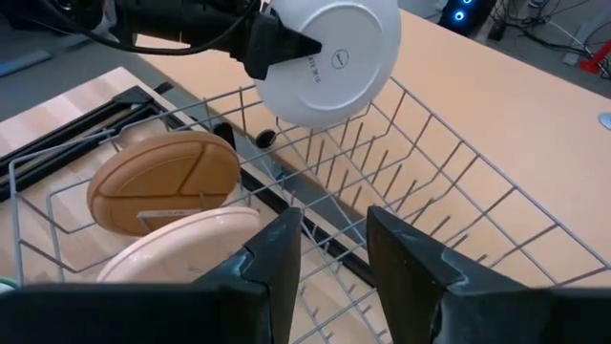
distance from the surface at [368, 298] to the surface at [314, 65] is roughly 0.340 metres
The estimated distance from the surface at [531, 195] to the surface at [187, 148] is 0.621 metres.
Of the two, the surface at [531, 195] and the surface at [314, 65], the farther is the surface at [531, 195].
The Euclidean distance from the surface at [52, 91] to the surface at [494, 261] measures 2.182 metres.
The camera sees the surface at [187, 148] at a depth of 0.345 metres.
